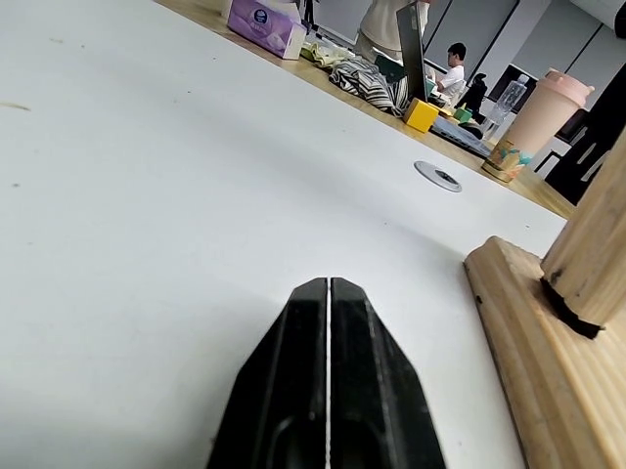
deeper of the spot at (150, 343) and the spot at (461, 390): The spot at (461, 390)
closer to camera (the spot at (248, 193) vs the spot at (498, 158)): The spot at (248, 193)
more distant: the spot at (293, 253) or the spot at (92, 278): The spot at (293, 253)
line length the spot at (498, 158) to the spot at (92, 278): 67.1 centimetres
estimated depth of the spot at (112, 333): 8.3 centimetres
